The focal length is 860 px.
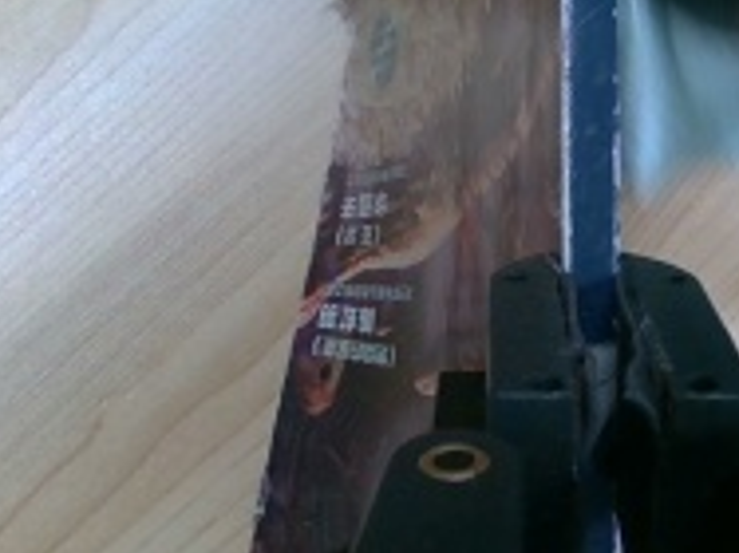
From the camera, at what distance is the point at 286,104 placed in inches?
10.81

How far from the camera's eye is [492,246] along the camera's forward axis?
0.148 m

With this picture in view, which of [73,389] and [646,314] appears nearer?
[646,314]

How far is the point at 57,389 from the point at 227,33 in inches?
4.62

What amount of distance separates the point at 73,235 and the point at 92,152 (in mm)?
25

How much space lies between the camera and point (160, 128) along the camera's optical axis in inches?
10.66

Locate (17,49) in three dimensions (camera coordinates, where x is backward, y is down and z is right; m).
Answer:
(-0.270, -0.067, -0.101)

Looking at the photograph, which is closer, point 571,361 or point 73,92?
point 571,361

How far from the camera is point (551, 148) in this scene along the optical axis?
11.6cm

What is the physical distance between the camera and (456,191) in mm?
169

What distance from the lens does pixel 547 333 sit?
0.089 meters

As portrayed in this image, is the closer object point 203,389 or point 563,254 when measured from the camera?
point 563,254

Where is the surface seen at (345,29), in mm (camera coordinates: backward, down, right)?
(-278, -79, -7)

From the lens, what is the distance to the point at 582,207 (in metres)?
0.105

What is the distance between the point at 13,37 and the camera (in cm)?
27.0

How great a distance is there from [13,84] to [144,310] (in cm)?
7.6

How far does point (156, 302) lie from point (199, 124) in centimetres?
5.5
